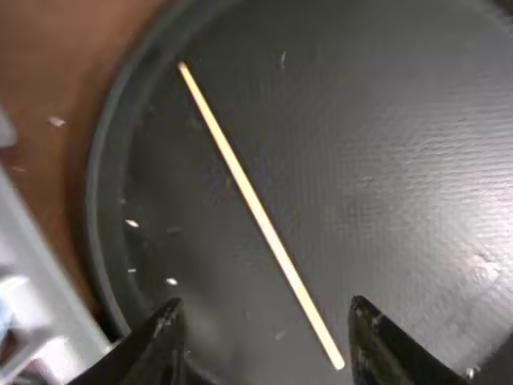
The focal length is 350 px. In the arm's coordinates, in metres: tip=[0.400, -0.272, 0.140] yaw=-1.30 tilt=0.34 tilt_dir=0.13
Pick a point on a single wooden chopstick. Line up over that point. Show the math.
Single wooden chopstick: at (260, 215)
Spot straight below the gripper: (258, 215)
Offset right in the picture ~ 0.002 m
Offset up in the picture ~ 0.000 m
Picture right, in the arm's axes = (cos(yaw), sin(yaw)) = (cos(-1.30), sin(-1.30)) = (0.267, -0.964)
Picture up, in the arm's axes = (-sin(yaw), cos(yaw)) = (0.964, 0.267)
Move = offset right * picture right + offset up * picture up = 0.002 * (0.267, -0.964) + 0.000 * (0.964, 0.267) = (0.001, -0.002) m
New position = tip + move = (0.400, -0.272) + (0.001, -0.002) = (0.401, -0.274) m
Length of the move = sqrt(0.001**2 + (-0.002)**2) = 0.002 m
Lined up already (within 0.02 m)? 0.002 < 0.02, so yes
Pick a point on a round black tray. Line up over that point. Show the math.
Round black tray: at (440, 160)
Spot straight below the gripper: (258, 215)
Offset right in the picture ~ 0.130 m
Offset up in the picture ~ 0.040 m
Picture right, in the arm's axes = (cos(yaw), sin(yaw)) = (cos(-1.30), sin(-1.30)) = (0.267, -0.964)
Picture up, in the arm's axes = (-sin(yaw), cos(yaw)) = (0.964, 0.267)
Move = offset right * picture right + offset up * picture up = 0.130 * (0.267, -0.964) + 0.040 * (0.964, 0.267) = (0.073, -0.115) m
New position = tip + move = (0.400, -0.272) + (0.073, -0.115) = (0.473, -0.387) m
Length of the move = sqrt(0.073**2 + (-0.115)**2) = 0.136 m
Lined up already (within 0.02 m)? 0.136 >= 0.02, so no
